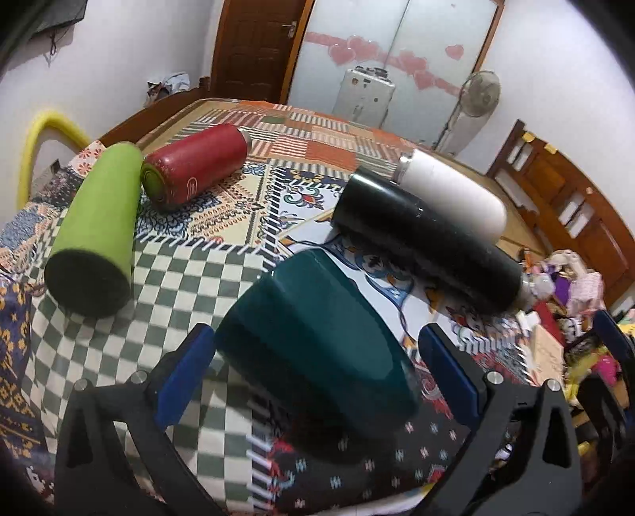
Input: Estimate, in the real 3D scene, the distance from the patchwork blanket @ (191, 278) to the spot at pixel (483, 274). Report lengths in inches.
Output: 9.2 inches
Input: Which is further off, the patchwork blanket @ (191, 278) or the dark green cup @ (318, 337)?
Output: the patchwork blanket
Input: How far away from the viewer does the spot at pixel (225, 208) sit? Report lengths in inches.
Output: 8.8 inches
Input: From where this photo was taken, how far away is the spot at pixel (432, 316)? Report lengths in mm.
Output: 191 millimetres
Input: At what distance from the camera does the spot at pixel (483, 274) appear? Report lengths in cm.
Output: 17.3 centimetres
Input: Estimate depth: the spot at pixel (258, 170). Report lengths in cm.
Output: 28.4 centimetres
